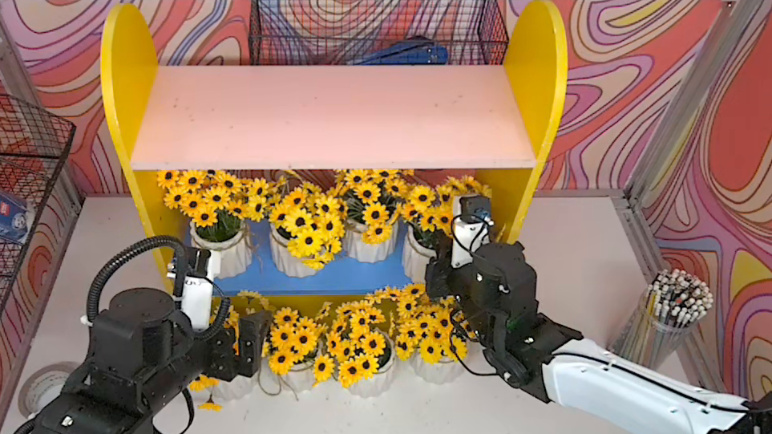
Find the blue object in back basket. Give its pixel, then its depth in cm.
(418, 51), 90.3 cm
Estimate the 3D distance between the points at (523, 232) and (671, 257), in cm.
55.0
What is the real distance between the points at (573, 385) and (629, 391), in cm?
5.6
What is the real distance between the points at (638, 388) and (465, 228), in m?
0.266
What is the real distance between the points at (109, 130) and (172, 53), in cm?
41.7
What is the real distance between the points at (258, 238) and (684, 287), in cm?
63.1
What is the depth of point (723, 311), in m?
1.005
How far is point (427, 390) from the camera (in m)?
0.952
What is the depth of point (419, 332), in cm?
85.8
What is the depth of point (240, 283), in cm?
91.3
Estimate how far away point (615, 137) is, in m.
1.173
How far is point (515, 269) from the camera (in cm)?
63.7
